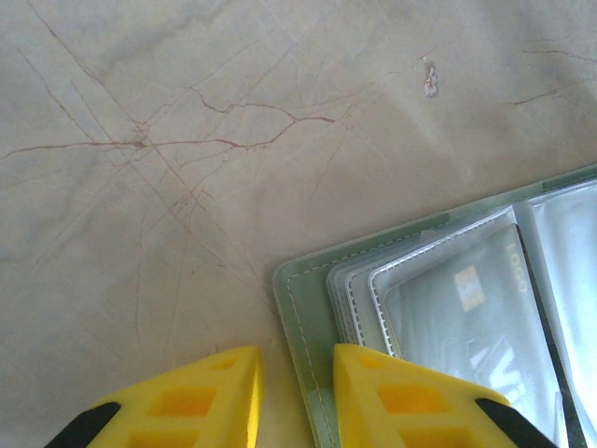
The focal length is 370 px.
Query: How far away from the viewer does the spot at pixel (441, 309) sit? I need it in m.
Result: 0.098m.
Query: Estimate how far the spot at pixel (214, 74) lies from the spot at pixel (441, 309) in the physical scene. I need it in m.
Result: 0.086m.
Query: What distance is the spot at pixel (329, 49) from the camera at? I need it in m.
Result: 0.104m.
